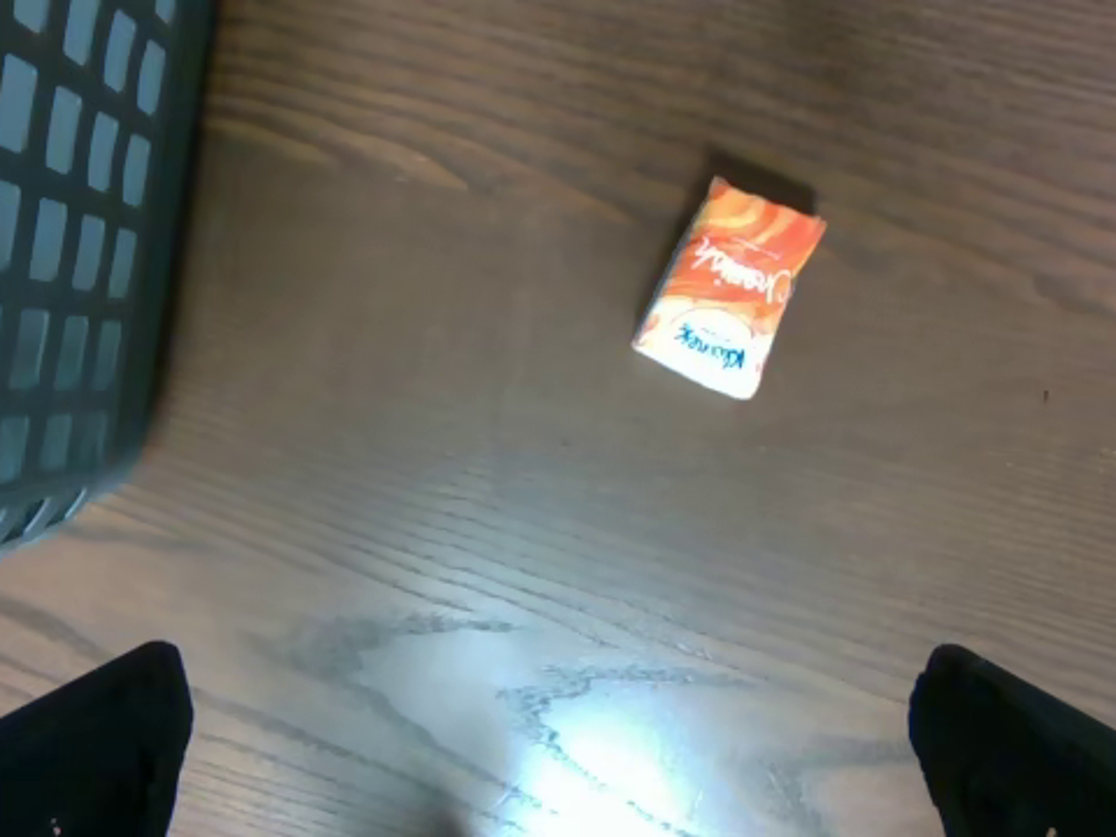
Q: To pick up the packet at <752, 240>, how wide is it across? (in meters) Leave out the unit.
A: 0.045
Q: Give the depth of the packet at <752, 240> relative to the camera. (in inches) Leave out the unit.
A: 11.2
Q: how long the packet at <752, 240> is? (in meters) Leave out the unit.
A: 0.072
